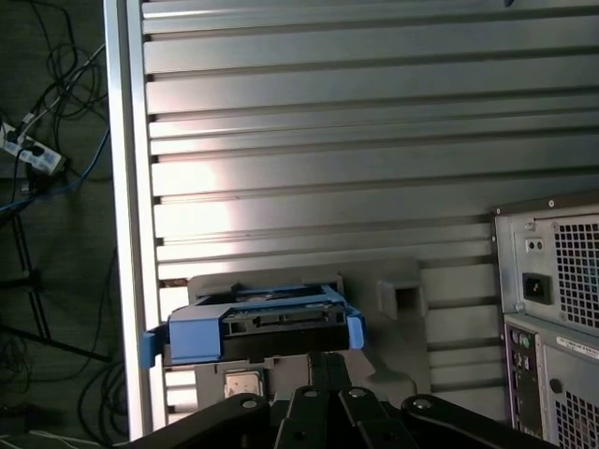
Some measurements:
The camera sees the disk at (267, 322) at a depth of 199 millimetres.
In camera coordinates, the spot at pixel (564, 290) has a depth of 284 millimetres.
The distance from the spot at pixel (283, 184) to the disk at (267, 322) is 182 millimetres.
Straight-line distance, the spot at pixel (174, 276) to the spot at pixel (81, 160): 1042 millimetres.
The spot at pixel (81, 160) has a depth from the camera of 1177 millimetres.
